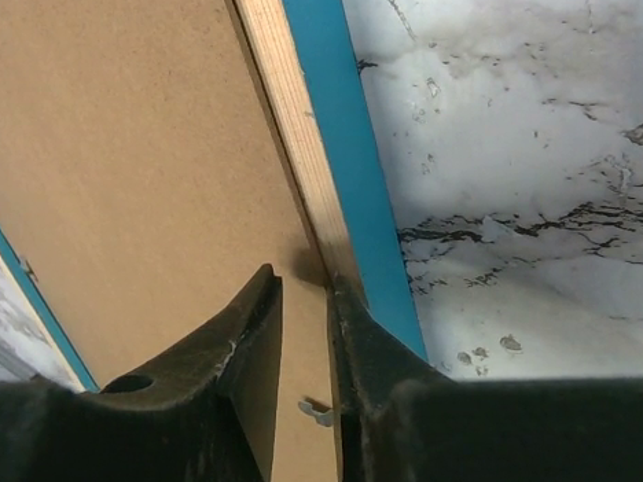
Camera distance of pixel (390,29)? about 120 millimetres
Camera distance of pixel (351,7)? about 124 millimetres
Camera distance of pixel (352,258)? about 143 millimetres
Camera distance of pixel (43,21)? about 186 millimetres
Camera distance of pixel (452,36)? about 113 millimetres
